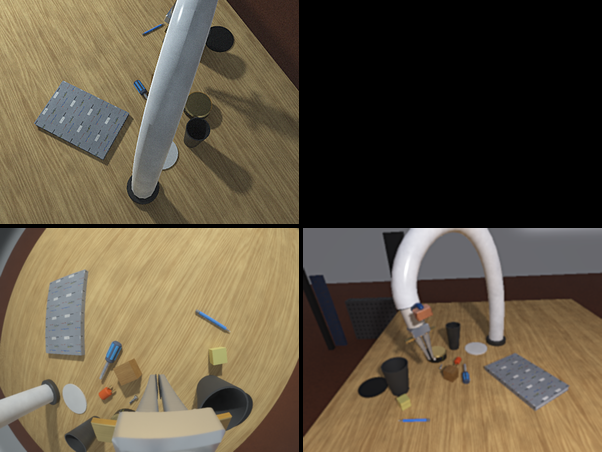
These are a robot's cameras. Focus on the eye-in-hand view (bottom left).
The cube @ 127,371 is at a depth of 25.9 centimetres.
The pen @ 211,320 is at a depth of 25.7 centimetres.
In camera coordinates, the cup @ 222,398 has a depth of 23.3 centimetres.
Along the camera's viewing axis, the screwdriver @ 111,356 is 28.3 centimetres out.
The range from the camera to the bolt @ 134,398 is 29.1 centimetres.
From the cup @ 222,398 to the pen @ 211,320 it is 16.5 centimetres.
